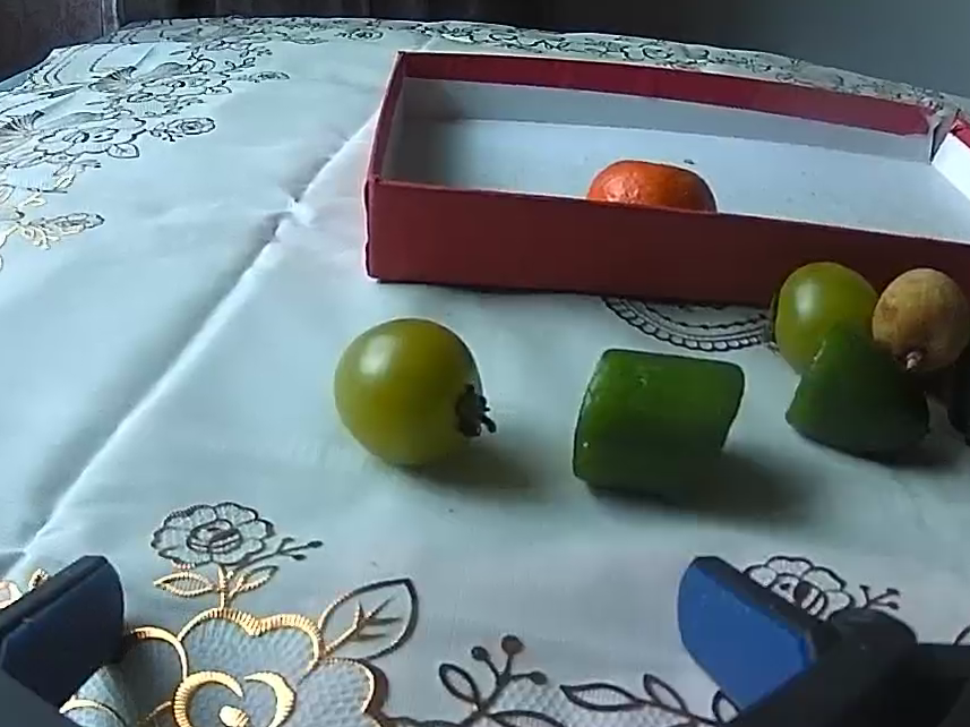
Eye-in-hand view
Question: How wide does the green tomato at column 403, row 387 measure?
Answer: About 33 millimeters

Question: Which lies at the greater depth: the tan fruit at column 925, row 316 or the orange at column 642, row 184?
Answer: The orange

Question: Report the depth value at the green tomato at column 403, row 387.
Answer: About 182 millimeters

